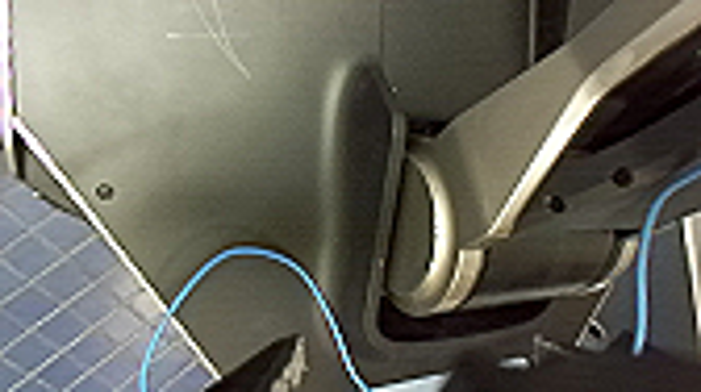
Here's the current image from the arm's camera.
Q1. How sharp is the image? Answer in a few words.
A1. Blurry and low resolution.

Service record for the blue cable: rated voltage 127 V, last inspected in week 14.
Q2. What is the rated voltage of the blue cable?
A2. The blue cable's rated voltage is 127 V.

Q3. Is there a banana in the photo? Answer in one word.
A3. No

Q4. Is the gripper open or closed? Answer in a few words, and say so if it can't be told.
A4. It can't be told from this view.

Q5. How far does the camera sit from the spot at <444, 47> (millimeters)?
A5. 333

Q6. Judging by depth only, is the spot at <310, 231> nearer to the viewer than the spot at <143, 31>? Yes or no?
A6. No.

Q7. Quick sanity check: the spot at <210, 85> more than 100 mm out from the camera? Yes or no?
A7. Yes.

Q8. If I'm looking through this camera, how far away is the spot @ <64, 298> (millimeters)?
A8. 512

